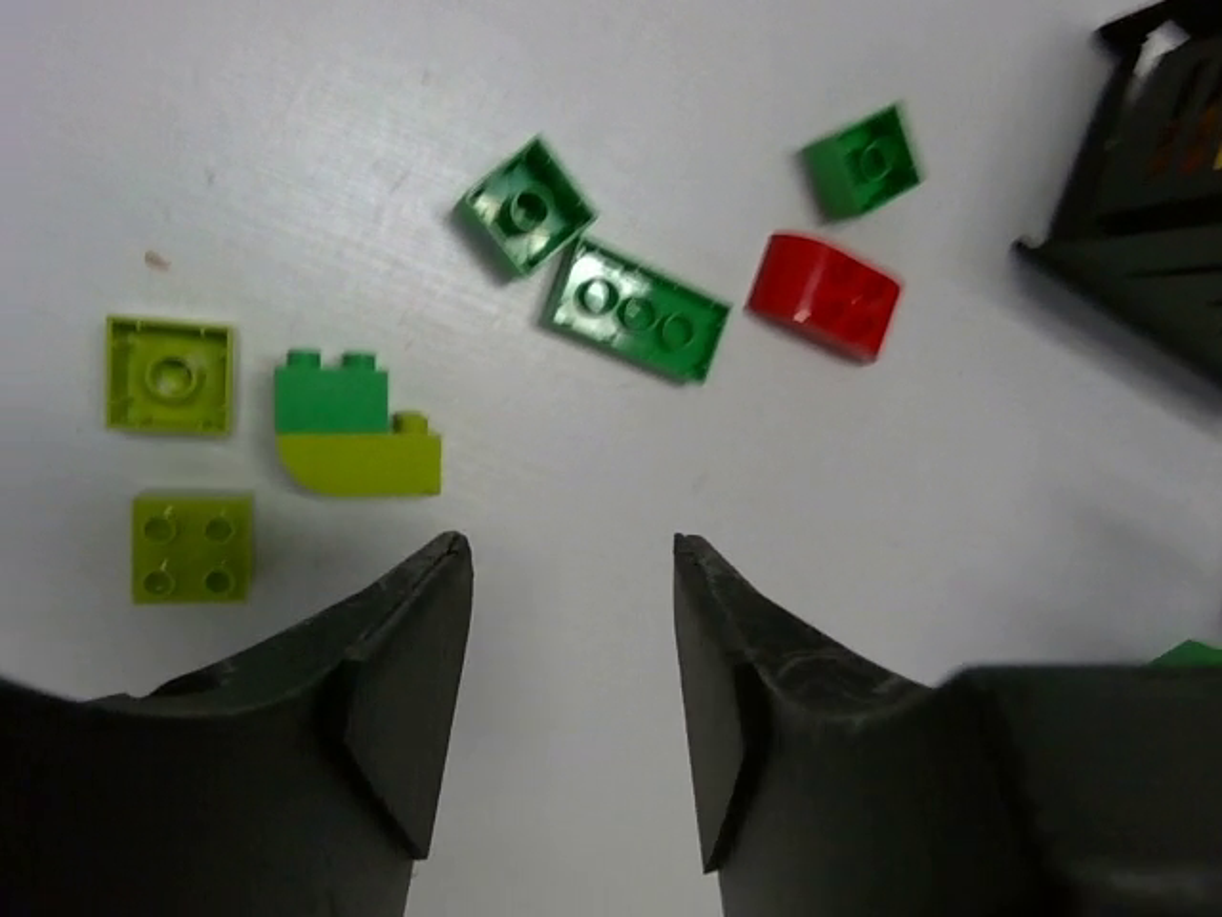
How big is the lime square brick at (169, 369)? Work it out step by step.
Actual size ~ 3.2 cm
Edge pixels: (168, 432), (171, 321)
Apparent size = sqrt((171 - 168)**2 + (432 - 321)**2) = 111 px
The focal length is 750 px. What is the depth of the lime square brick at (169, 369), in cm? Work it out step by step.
Distance from the camera = focal length * actual size / apparent size = 750 * 3.2 / 111 = 21.6 cm
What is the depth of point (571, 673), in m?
0.291
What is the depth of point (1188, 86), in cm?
29.5
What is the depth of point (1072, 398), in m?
0.360
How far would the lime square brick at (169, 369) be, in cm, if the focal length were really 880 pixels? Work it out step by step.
Distance from the camera = focal length * actual size / apparent size = 880 * 3.2 / 111 = 25.4 cm
